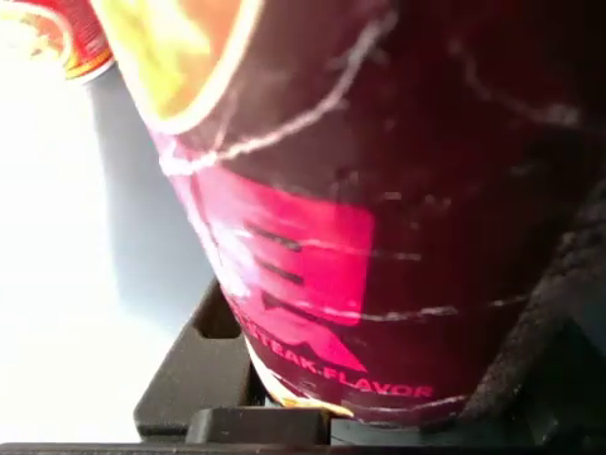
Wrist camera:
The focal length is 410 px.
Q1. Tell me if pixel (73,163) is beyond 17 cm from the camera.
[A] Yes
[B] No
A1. A

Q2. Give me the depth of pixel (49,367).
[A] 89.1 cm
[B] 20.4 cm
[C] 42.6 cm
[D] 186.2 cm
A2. B

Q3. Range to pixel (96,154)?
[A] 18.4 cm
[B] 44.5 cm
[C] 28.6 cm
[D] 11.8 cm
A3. C

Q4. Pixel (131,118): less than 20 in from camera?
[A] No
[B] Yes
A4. B

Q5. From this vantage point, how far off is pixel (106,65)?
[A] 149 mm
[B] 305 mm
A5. B

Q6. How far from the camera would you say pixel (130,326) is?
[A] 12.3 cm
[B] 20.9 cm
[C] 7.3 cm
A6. B

